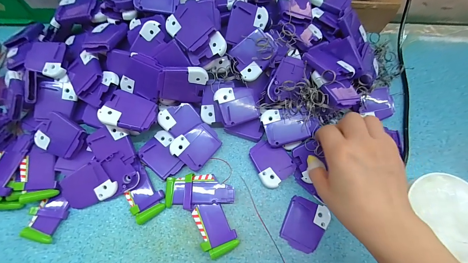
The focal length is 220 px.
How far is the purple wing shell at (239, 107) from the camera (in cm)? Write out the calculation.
Edge pixels: (224, 87), (236, 125)
True size ≈ 5.6 cm
Size in pixels = √((236 − 224)² + (125 − 87)²) = 40 px
Distance = focal length × true size ÷ size in pixels = 220 × 5.6 ÷ 40 = 30.8 cm
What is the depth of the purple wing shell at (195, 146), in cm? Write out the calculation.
Edge pixels: (210, 127), (181, 160)
True size ≈ 6.1 cm
Size in pixels = √((210 − 181)² + (160 − 127)²) = 44 px
Distance = focal length × true size ÷ size in pixels = 220 × 6.1 ÷ 44 = 30.5 cm
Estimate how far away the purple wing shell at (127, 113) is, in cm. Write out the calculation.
Edge pixels: (104, 103), (155, 121)
True size ≈ 7.1 cm
Size in pixels = √((155 − 104)² + (121 − 103)²) = 54 px
Distance = focal length × true size ÷ size in pixels = 220 × 7.1 ÷ 54 = 28.9 cm
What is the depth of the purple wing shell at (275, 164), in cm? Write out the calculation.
Edge pixels: (256, 143), (284, 179)
True size ≈ 6.4 cm
Size in pixels = √((284 − 256)² + (179 − 143)²) = 46 px
Distance = focal length × true size ÷ size in pixels = 220 × 6.4 ÷ 46 = 30.6 cm
